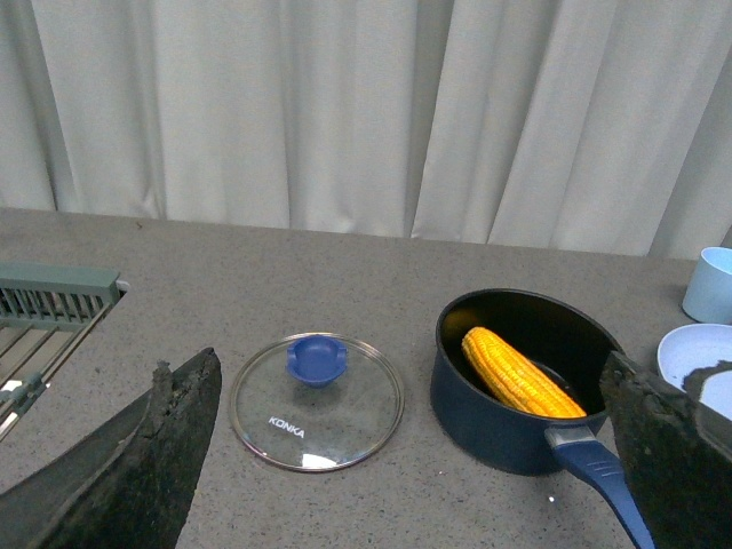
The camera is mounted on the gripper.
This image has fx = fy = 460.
### How far ahead along the tool axis is the corn located at <509, 374> from the TCP?
(1) 0.137m
(2) 0.082m
(3) 0.231m
(3)

### State the lateral offset of the corn located at <509, 374> with respect to the gripper tips.
(1) 0.118m right
(2) 0.118m left
(1)

### In the left-right direction, how far is the pot located at <519, 443> from the fingers?
(1) 0.114m right
(2) 0.114m left
(1)

### How far forward, along the gripper's axis, is the pot located at <519, 443> from the tips of the jaws?
(1) 0.172m
(2) 0.435m
(3) 0.273m
(4) 0.693m
(1)

### up/down in my cam frame to face the pot located at <519, 443>
(1) down
(2) up
(1)

